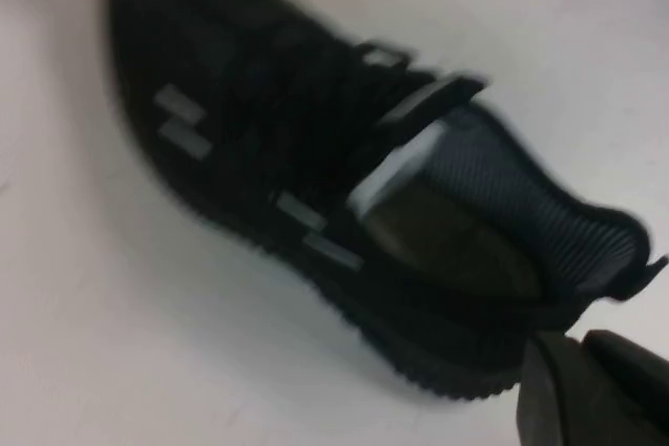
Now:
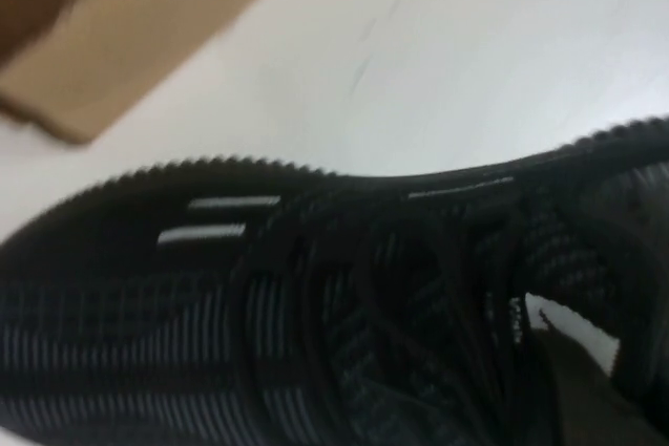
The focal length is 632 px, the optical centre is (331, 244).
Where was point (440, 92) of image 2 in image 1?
out of view
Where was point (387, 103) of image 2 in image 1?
out of view
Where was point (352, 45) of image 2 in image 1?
out of view
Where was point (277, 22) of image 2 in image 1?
out of view
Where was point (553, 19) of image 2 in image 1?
out of view
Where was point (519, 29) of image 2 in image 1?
out of view
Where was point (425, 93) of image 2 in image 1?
out of view
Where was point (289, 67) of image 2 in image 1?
out of view
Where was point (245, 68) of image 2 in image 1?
out of view
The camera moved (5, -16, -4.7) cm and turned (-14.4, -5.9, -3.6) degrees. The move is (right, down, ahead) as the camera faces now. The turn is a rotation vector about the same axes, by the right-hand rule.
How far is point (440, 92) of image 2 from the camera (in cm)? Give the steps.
Same point in image 1: out of view, so can't triangulate
Estimated depth ≈ 36.3 cm
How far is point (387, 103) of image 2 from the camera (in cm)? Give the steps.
Same point in image 1: out of view, so can't triangulate
Estimated depth ≈ 36.1 cm
